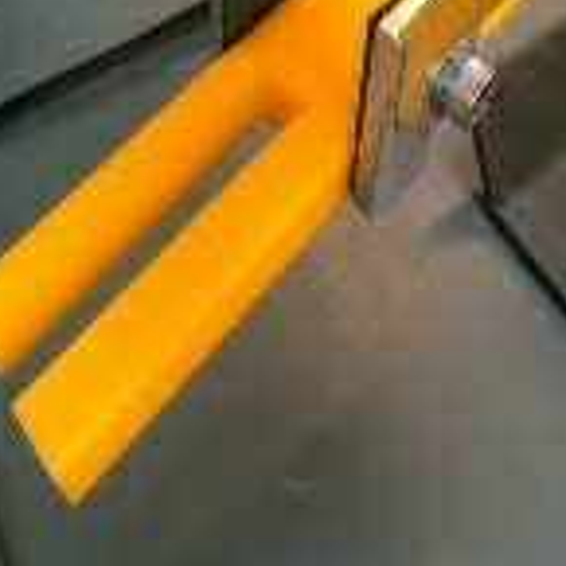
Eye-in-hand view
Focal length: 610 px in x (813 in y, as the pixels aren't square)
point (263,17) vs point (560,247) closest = Point (263,17).
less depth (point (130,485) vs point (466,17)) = Point (466,17).
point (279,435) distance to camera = 21.7 centimetres.
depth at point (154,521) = 20.4 centimetres.
